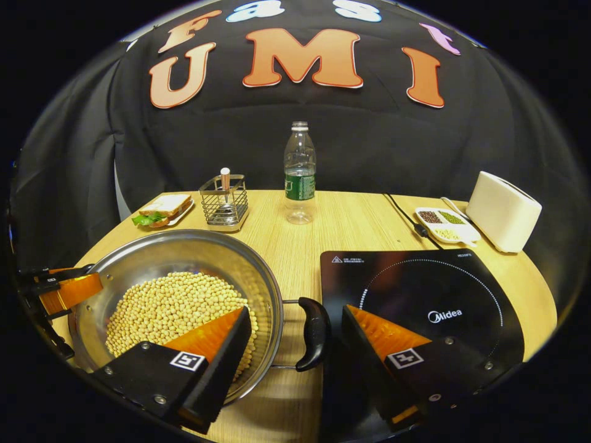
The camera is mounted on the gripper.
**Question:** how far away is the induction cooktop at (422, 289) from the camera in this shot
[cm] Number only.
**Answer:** 18.3

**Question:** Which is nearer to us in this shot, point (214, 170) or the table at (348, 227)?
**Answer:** table at (348, 227)

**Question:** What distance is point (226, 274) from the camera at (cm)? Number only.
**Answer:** 24.4

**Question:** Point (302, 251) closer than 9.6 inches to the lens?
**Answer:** No.

